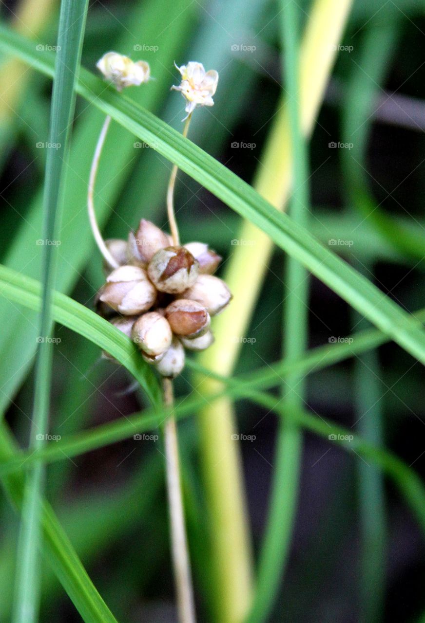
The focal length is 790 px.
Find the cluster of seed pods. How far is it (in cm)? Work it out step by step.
Position in the image: (162, 295)
Edges: (141, 220), (182, 369)
Span in the image = sqrt((182 - 141)**2 + (369 - 220)**2) = 155 px
Physical span ~ 1.4 cm
Depth = focal length * physical span / span in the image = 790 * 1.4 / 155 = 7.1 cm
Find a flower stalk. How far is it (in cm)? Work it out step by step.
Position in the image: (91, 199)
Edges: (107, 115), (111, 268)
Span in the image = sqrt((111 - 107)**2 + (268 - 115)**2) = 153 px
Physical span ~ 1.5 cm
Depth = focal length * physical span / span in the image = 790 * 1.5 / 153 = 7.7 cm
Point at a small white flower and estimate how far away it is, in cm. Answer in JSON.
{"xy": [196, 85], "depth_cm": 7.4}
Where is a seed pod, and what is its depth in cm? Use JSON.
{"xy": [128, 290], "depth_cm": 7.3}
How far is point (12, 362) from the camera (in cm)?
9.3
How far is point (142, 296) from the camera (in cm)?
7.3
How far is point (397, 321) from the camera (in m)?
0.075
